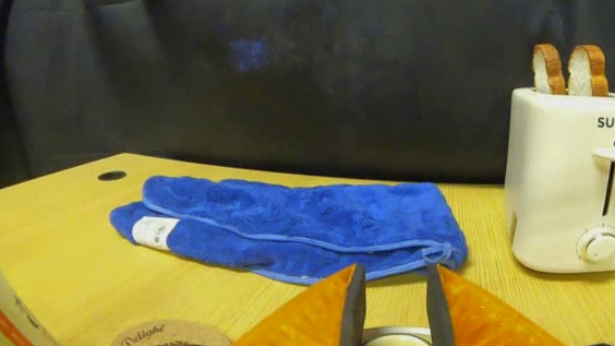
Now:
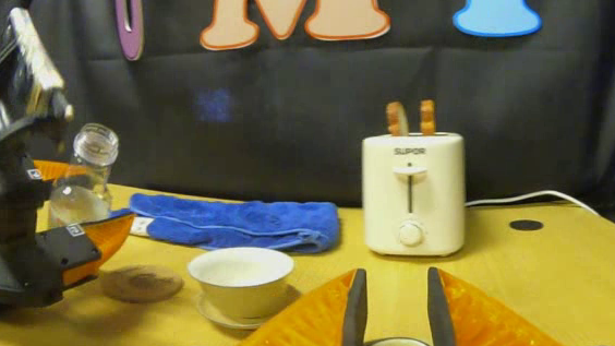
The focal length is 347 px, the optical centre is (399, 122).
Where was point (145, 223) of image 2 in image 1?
[165, 228]
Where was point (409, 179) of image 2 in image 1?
[612, 166]
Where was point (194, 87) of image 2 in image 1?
[232, 25]
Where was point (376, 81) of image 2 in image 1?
[495, 16]
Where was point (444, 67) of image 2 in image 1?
[582, 4]
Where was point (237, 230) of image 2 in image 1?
[313, 245]
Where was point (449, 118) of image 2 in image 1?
hidden
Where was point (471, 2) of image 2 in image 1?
out of view
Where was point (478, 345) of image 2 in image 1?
on the gripper
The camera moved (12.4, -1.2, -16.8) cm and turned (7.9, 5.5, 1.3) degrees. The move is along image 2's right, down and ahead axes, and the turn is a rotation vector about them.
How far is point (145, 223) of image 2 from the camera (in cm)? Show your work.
In image 1: (165, 228)
Lens distortion: too large to triangulate
Estimated depth ≈ 39.9 cm
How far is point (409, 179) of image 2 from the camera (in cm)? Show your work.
In image 1: (612, 166)
Lens distortion: too large to triangulate
Estimated depth ≈ 39.4 cm
